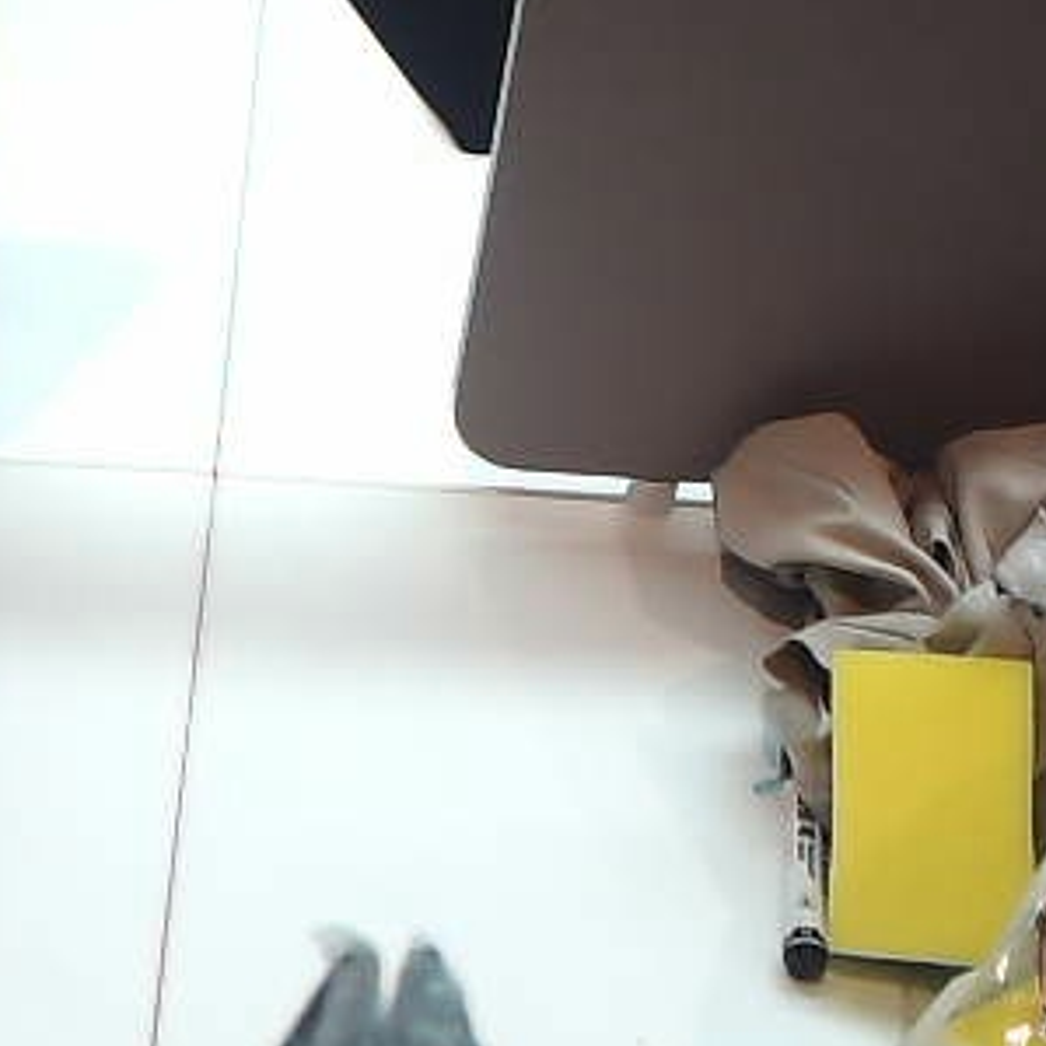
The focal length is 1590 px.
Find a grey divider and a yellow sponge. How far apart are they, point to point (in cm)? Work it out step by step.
Grey divider: pixel (939, 106), depth ~ 61.6 cm
Yellow sponge: pixel (932, 729), depth ~ 56.0 cm
Difference across the image ~ 22.8 cm
Depth difference = 61.6 - 56.0 = 5.6 cm
Straight-line distance = sqrt(difference across the image**2 + depth difference**2) = sqrt(22.8**2 + 5.6**2) = 23.5 cm
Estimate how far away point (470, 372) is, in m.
0.69
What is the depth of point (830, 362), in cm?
68.8
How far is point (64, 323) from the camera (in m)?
0.80
